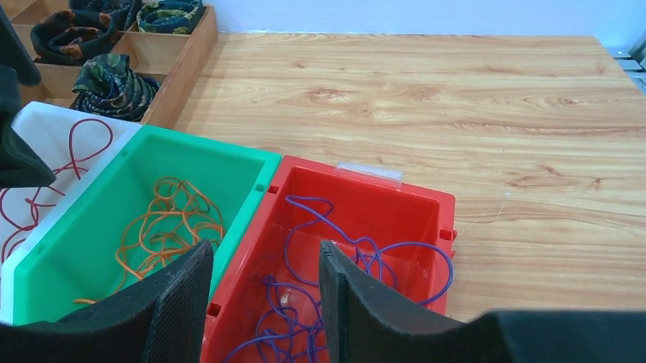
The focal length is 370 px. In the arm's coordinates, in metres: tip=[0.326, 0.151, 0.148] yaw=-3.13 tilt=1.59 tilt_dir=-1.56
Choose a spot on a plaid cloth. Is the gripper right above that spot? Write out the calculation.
Plaid cloth: at (117, 94)
Where the gripper would land: (282, 356)
Error right in the picture ~ -0.162 m
Error up in the picture ~ 0.237 m
Picture right, in the arm's axes = (cos(yaw), sin(yaw)) = (cos(-3.13), sin(-3.13)) = (-1.000, -0.012)
Picture up, in the arm's axes = (-sin(yaw), cos(yaw)) = (0.012, -1.000)
Move = error right * picture right + error up * picture up = -0.162 * (-1.000, -0.012) + 0.237 * (0.012, -1.000) = (0.165, -0.235) m
New position = tip + move = (0.326, 0.151) + (0.165, -0.235) = (0.491, -0.084) m
Distance to move = sqrt(0.165**2 + (-0.235)**2) = 0.287 m
Lined up (within 0.02 m)? 0.287 >= 0.02, so no
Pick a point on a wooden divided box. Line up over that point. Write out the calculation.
Wooden divided box: at (184, 53)
Where the gripper would land: (282, 356)
Error right in the picture ~ -0.112 m
Error up in the picture ~ 0.329 m
Picture right, in the arm's axes = (cos(yaw), sin(yaw)) = (cos(-3.13), sin(-3.13)) = (-1.000, -0.012)
Picture up, in the arm's axes = (-sin(yaw), cos(yaw)) = (0.012, -1.000)
Move = error right * picture right + error up * picture up = -0.112 * (-1.000, -0.012) + 0.329 * (0.012, -1.000) = (0.116, -0.328) m
New position = tip + move = (0.326, 0.151) + (0.116, -0.328) = (0.442, -0.177) m
Distance to move = sqrt(0.116**2 + (-0.328)**2) = 0.348 m
Lined up before the move (within 0.02 m)? 0.348 >= 0.02, so no
